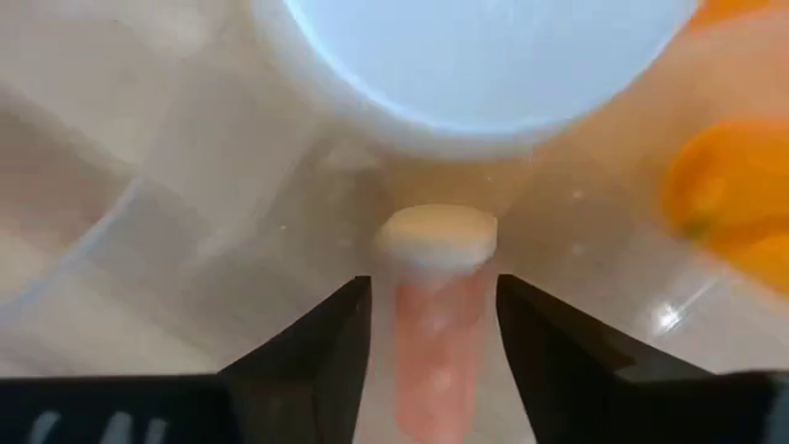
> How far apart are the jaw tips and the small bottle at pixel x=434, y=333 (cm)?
1.6 cm.
